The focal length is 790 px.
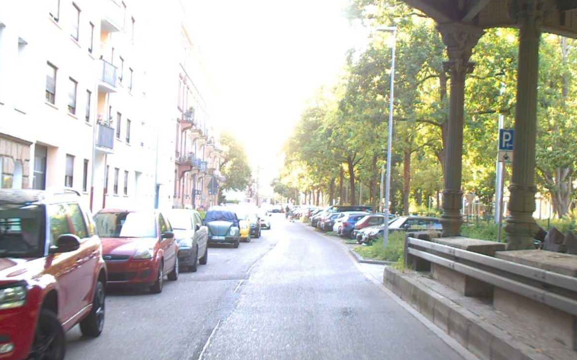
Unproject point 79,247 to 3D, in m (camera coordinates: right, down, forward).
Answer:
(-1.99, 0.61, 7.54)

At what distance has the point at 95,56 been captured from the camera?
33977mm

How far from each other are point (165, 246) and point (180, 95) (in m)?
55.3

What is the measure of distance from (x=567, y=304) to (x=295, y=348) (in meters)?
3.09

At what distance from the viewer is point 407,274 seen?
48.5ft

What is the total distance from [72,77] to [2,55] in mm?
8032

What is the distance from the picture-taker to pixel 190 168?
72.1m

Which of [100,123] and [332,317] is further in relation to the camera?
[100,123]

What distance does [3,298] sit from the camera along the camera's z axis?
6331 mm

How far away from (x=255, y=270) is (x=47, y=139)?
10060mm

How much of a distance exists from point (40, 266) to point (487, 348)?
178 inches

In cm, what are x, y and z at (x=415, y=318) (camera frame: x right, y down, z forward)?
(181, 188, 1123)

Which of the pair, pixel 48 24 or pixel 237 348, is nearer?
pixel 237 348

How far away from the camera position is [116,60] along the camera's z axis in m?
39.1

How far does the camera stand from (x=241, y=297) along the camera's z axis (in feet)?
46.0

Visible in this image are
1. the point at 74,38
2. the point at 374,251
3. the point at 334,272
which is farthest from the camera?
the point at 74,38

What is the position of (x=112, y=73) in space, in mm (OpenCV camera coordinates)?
(-7944, -4580, 35893)

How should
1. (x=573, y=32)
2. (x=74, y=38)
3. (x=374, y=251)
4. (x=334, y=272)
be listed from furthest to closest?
(x=74, y=38) > (x=374, y=251) > (x=334, y=272) > (x=573, y=32)

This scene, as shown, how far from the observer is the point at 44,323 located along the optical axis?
6669 mm

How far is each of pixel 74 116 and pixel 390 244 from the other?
13.4 meters

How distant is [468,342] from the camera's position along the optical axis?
894 centimetres

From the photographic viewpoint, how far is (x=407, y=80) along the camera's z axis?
1044 inches

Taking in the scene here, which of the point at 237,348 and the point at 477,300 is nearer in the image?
the point at 237,348
